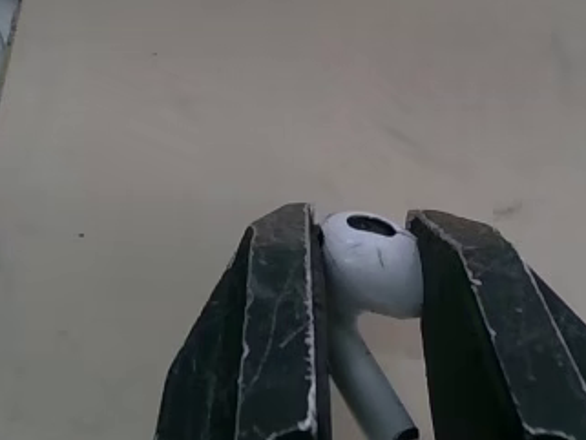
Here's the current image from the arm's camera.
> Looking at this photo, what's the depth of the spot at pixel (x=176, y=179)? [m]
around 0.117 m
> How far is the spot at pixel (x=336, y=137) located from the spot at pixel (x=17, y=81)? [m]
around 0.055 m
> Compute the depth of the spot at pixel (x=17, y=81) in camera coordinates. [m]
around 0.121 m
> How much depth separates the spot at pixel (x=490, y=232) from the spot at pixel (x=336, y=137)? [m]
around 0.029 m
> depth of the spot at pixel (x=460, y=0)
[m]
around 0.121 m
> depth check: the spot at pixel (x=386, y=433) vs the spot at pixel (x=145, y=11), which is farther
the spot at pixel (x=145, y=11)
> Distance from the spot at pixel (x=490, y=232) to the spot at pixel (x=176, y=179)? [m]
around 0.053 m
